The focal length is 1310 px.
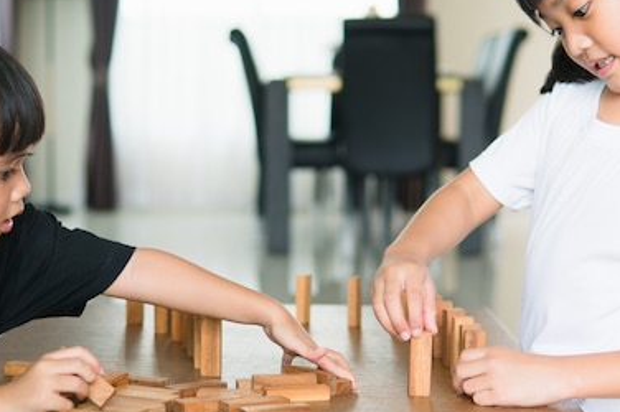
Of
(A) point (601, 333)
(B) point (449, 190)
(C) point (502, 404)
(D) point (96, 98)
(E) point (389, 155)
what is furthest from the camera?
(D) point (96, 98)

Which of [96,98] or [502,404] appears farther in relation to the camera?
[96,98]

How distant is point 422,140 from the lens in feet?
19.7

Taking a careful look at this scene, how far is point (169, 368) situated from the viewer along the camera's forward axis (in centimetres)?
132

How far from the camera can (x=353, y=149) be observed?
6.00 metres

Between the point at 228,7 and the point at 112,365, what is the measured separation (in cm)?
784

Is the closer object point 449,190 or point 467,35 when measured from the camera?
point 449,190

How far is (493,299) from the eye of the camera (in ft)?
16.1

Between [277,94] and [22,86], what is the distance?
4814 mm

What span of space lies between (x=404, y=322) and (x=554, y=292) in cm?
20

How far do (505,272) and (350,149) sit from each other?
2.98 feet

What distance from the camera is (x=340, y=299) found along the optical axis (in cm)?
474

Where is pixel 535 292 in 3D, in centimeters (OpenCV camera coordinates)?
(25, 10, 148)

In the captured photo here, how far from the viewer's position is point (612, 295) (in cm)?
136

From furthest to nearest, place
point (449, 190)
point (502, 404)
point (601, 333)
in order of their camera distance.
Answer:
point (449, 190) > point (601, 333) > point (502, 404)

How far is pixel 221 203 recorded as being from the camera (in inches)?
359

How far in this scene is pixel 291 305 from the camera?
1.75 metres

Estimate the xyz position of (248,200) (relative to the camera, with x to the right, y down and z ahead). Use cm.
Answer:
(-43, -4, 914)

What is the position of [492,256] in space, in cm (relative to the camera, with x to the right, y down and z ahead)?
(89, 24, 638)

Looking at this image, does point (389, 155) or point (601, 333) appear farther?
point (389, 155)

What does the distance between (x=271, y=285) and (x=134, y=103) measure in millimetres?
4205

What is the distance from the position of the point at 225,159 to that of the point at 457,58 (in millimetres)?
1805

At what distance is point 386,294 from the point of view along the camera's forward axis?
1.34 metres
